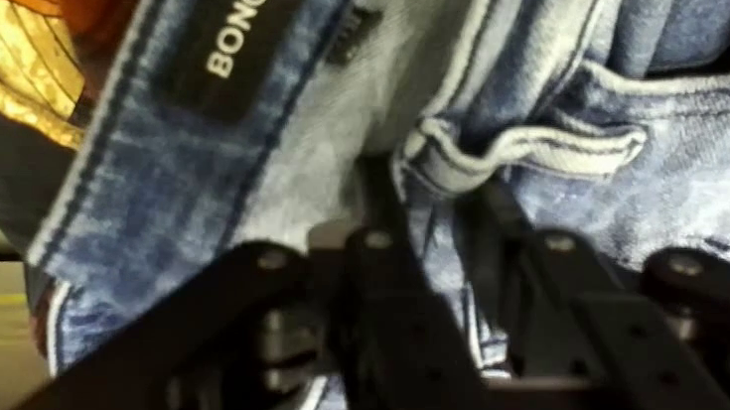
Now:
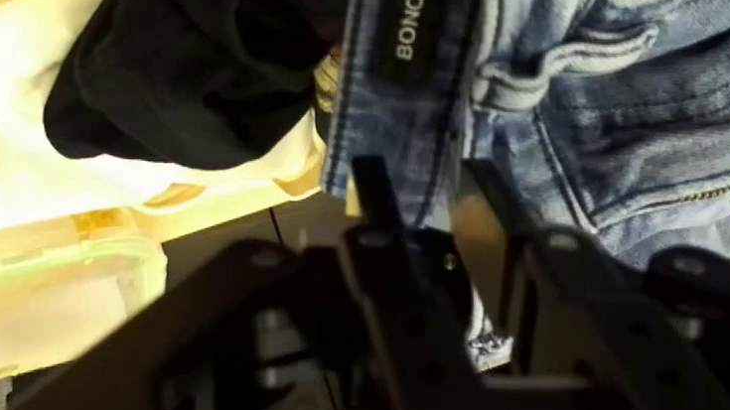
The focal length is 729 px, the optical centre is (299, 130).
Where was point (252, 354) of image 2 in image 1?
on the gripper
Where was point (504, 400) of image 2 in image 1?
on the gripper
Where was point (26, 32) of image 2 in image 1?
out of view
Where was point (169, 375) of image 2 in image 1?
on the gripper
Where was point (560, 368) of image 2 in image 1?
on the gripper
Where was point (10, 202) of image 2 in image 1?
out of view
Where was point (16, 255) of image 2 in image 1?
out of view
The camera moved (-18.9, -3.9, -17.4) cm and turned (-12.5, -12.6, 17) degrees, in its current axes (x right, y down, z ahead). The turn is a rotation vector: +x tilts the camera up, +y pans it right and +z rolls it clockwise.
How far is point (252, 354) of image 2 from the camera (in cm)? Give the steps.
Match in image 1: it moves with the camera, so can't triangulate
Depth ≈ 11.5 cm
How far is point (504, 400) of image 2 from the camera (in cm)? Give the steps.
Match in image 1: it moves with the camera, so can't triangulate
Depth ≈ 8.7 cm
